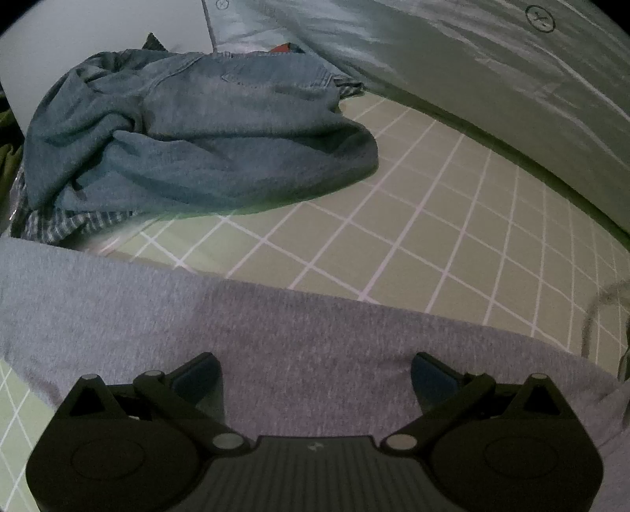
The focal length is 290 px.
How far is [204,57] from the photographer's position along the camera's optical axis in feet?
0.897

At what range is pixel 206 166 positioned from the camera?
19.4cm

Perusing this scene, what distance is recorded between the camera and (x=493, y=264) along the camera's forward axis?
192mm

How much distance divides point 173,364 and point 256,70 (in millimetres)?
338

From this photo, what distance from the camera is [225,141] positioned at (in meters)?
0.213

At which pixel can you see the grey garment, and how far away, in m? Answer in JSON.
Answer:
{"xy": [275, 338], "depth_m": 0.163}

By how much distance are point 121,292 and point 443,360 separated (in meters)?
0.216

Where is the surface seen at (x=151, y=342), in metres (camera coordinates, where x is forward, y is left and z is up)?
(0.159, 0.101, -0.035)

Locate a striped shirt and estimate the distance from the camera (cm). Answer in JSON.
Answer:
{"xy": [75, 224], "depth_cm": 18.2}

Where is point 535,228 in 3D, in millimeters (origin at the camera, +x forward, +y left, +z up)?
(215, -207, 54)

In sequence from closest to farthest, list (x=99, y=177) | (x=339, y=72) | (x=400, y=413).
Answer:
1. (x=400, y=413)
2. (x=99, y=177)
3. (x=339, y=72)

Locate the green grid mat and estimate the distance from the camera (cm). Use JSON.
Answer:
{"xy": [453, 220], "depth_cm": 21.4}

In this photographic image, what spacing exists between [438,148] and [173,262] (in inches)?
10.98

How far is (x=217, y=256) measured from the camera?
0.633 ft

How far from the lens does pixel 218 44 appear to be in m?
0.408

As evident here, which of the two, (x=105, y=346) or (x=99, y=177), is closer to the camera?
(x=105, y=346)

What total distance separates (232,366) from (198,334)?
30mm

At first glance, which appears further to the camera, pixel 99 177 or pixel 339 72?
pixel 339 72

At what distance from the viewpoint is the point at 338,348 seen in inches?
6.30

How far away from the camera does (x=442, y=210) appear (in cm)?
22.0
